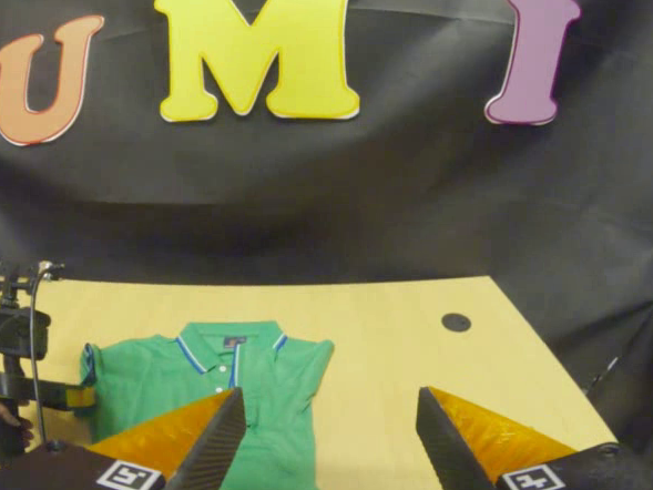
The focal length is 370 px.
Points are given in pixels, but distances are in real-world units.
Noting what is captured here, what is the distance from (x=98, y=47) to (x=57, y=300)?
582 mm

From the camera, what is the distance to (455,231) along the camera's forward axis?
645mm

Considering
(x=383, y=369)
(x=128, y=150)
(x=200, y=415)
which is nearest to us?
(x=200, y=415)

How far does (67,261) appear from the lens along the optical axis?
27.38 inches

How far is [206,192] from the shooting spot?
0.619 metres

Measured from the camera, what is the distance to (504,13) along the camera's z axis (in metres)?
0.424

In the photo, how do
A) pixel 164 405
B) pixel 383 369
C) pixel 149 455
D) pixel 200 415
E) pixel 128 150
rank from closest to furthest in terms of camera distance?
pixel 149 455, pixel 200 415, pixel 164 405, pixel 383 369, pixel 128 150

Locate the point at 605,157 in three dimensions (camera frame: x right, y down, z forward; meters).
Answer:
(0.534, -0.200, 0.532)

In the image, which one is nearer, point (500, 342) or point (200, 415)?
point (200, 415)

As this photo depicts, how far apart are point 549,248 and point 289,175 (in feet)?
1.748

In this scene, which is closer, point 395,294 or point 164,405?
point 164,405

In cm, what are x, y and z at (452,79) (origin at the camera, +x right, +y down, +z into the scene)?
(19.9, -30.1, 50.1)

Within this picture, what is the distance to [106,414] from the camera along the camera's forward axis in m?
0.357

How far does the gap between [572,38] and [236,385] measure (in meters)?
0.818

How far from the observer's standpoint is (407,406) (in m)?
0.401

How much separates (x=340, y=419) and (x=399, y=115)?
503 millimetres

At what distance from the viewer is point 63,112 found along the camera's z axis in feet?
1.747

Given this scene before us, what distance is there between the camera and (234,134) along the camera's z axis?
568 millimetres

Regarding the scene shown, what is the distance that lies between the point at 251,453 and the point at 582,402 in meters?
0.442

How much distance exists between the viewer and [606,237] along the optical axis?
58.5 cm

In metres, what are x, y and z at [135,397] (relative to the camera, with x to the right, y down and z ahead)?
(-0.251, 0.222, 0.389)

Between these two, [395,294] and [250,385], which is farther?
[395,294]

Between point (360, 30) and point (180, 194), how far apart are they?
0.442m
